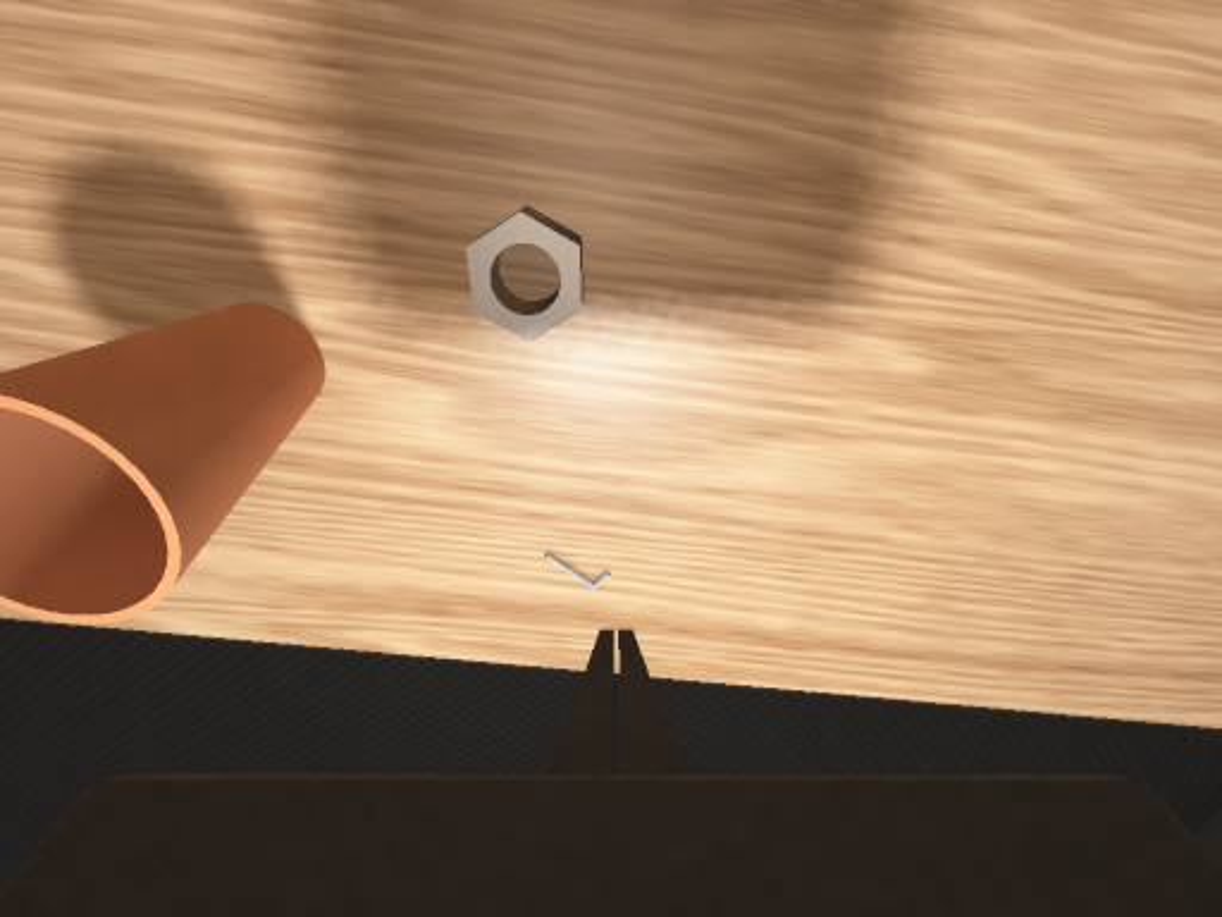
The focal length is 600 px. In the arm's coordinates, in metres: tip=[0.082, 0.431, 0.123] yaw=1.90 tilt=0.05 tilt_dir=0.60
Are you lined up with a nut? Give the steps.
Nut: at (507, 302)
Where the gripper would land: (610, 401)
Gap right in the picture: about -0.037 m
Gap up in the picture: about 0.045 m
Picture right, in the arm's axes = (cos(yaw), sin(yaw)) = (cos(1.90), sin(1.90)) = (-0.323, 0.946)
Picture up, in the arm's axes = (-sin(yaw), cos(yaw)) = (-0.946, -0.323)
Move = gap right * picture right + gap up * picture up = -0.037 * (-0.323, 0.946) + 0.045 * (-0.946, -0.323) = (-0.031, -0.050) m
Target = tip + move = (0.082, 0.431) + (-0.031, -0.050) = (0.051, 0.381) m
Length of the move = sqrt((-0.031)^2 + (-0.050)^2) = 0.059 m
Lined up (within 0.02 m)? 0.059 >= 0.02, so no
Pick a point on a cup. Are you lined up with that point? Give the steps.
Cup: at (163, 431)
Where the gripper would land: (610, 401)
Gap right in the picture: about -0.111 m
Gap up in the picture: about 0.036 m (measured parallel to the ground, though from here the point appears below the landing spot)
Picture right, in the arm's axes = (cos(yaw), sin(yaw)) = (cos(1.90), sin(1.90)) = (-0.323, 0.946)
Picture up, in the arm's axes = (-sin(yaw), cos(yaw)) = (-0.946, -0.323)
Move = gap right * picture right + gap up * picture up = -0.111 * (-0.323, 0.946) + 0.036 * (-0.946, -0.323) = (0.002, -0.117) m
Target = tip + move = (0.082, 0.431) + (0.002, -0.117) = (0.084, 0.314) m
Length of the move = sqrt(0.002^2 + (-0.117)^2) = 0.117 m
Lined up (within 0.02 m)? 0.117 >= 0.02, so no
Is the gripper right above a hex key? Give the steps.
Hex key: at (576, 574)
Where the gripper would land: (610, 401)
Gap right in the picture: about -0.017 m
Gap up in the picture: about -0.089 m
Picture right, in the arm's axes = (cos(yaw), sin(yaw)) = (cos(1.90), sin(1.90)) = (-0.323, 0.946)
Picture up, in the arm's axes = (-sin(yaw), cos(yaw)) = (-0.946, -0.323)
Move = gap right * picture right + gap up * picture up = -0.017 * (-0.323, 0.946) + (-0.089) * (-0.946, -0.323) = (0.090, 0.013) m
Target = tip + move = (0.082, 0.431) + (0.090, 0.013) = (0.172, 0.444) m
Length of the move = sqrt(0.090^2 + 0.013^2) = 0.091 m
Lined up (within 0.02 m)? 0.091 >= 0.02, so no
